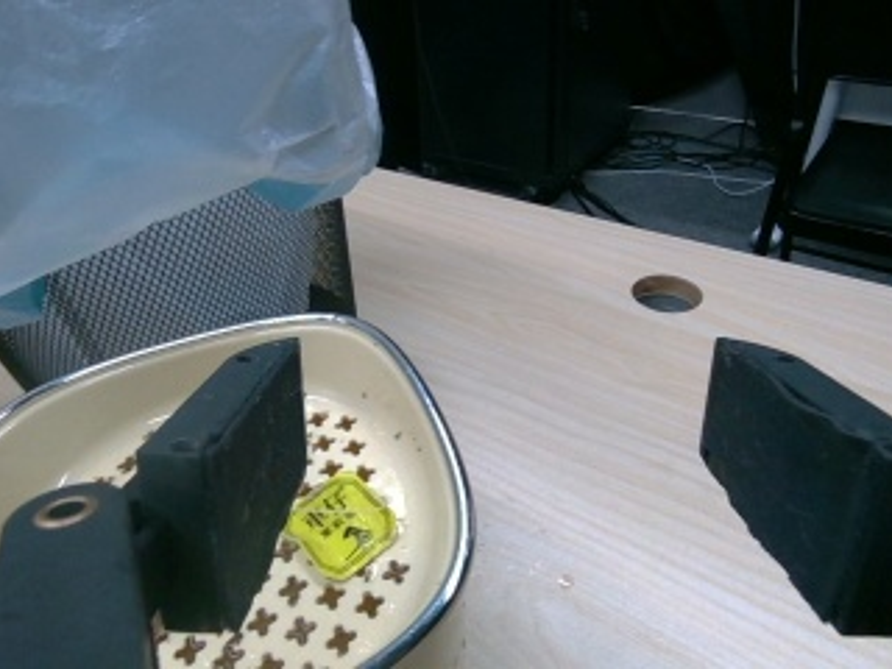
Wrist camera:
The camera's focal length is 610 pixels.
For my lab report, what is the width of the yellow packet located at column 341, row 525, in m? around 0.03 meters
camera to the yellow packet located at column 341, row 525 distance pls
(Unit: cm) around 18 centimeters
